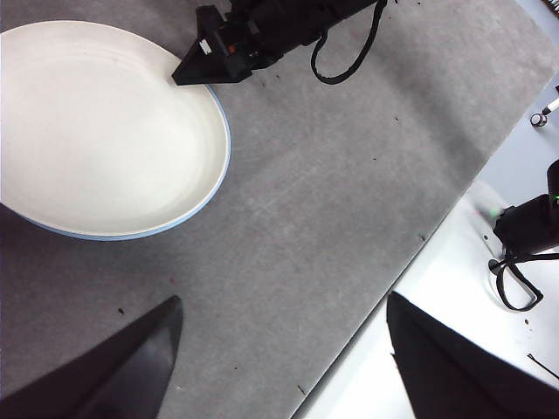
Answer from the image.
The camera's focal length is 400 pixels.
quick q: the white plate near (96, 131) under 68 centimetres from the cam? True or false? true
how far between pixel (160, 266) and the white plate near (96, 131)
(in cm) 12.6 centimetres
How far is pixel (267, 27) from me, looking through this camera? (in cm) 32.5 centimetres
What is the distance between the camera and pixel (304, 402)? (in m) 0.329 metres
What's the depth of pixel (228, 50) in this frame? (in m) 0.332 metres
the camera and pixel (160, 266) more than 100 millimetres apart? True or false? true
